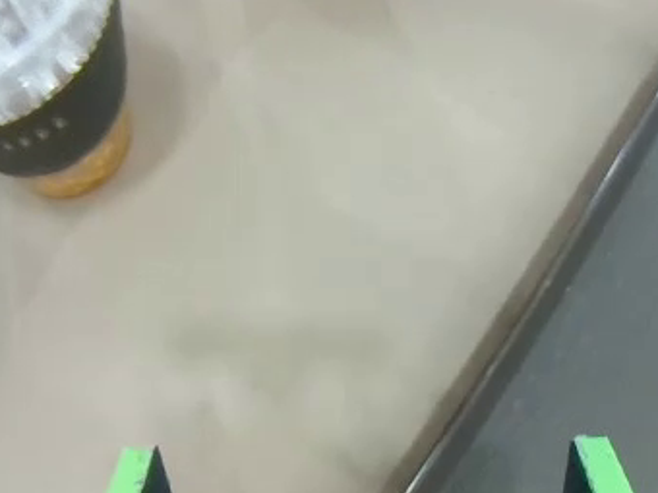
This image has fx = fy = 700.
Measure the straight-line distance from the surface at column 515, row 385 to the surface at column 318, row 116. Answer in centimetres. No need to be exact. 14 cm
At what distance from the camera does the surface at column 318, row 116 appear? Answer in centimetres. No need to be exact. 29 cm
What is the true 3D distance from the surface at column 167, row 76 to the surface at column 475, row 244? Answer in centimetres. No need to be exact. 15 cm
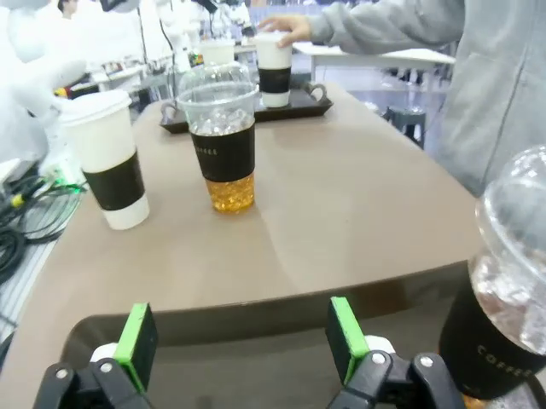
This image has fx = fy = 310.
Measure the straight-line distance from the surface at column 63, row 163 to the white cup at column 107, row 157. Answer in centimetres. No need to be exact. 59 cm
At what distance from the camera does the white cup at column 107, row 157 appear? Answer in centimetres. No need to be exact. 31 cm
What is the true 3D distance from the surface at column 342, row 312 to the surface at column 502, row 106? Answer in centimetres. No need to be exact. 44 cm
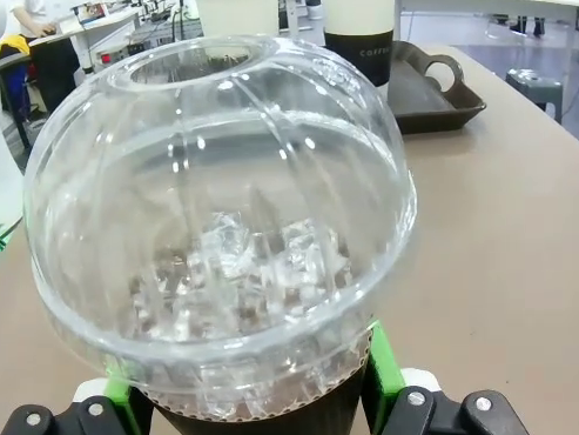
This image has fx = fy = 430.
Measure the straight-line distance from the surface at column 560, row 144 to the surface at column 75, row 314. Answer in centimetres. No need to be exact. 46 cm
At what distance from the camera does the surface at column 560, row 144 appear? Answer in centimetres. No need to be exact. 38 cm
What is the true 3D distance from the surface at column 483, row 300 to the surface at column 573, row 1? Answer in centimetres. No need to be exact. 195 cm
